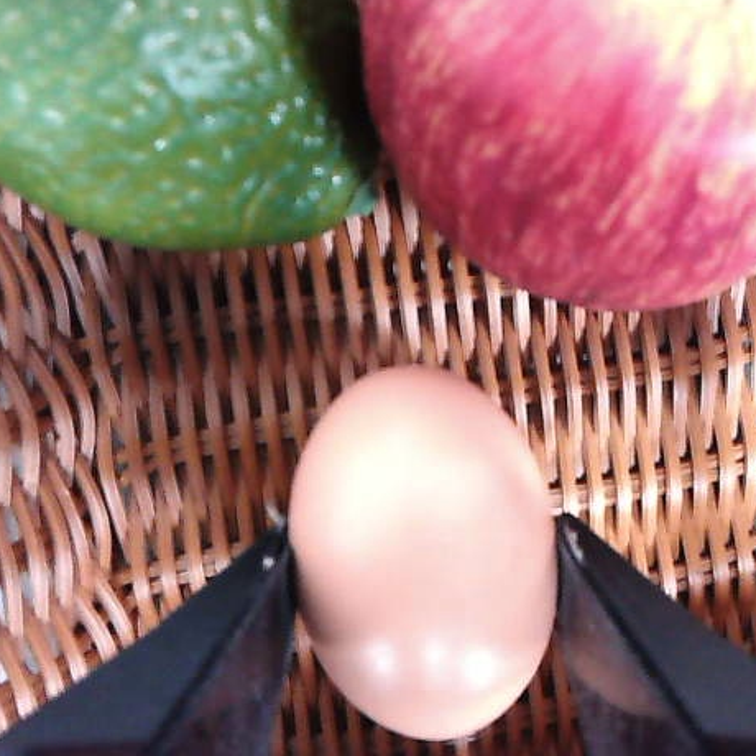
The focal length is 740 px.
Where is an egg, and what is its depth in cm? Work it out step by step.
Pixel: (421, 526)
Edges: (296, 572), (555, 534)
Size in the image = √((555 - 296)² + (572 - 534)²) = 262 px
True size ≈ 4.0 cm
Distance from the camera = focal length · true size / size in the image = 740 · 4.0 / 262 = 11.3 cm
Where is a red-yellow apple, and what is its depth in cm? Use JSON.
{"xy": [626, 135], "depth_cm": 7.0}
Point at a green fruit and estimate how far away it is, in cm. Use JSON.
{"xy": [166, 106], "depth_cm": 8.9}
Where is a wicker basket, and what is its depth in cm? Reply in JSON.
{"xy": [104, 406], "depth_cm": 14.1}
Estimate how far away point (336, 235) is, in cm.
13.9
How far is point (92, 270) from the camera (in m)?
0.138
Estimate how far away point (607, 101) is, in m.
0.069
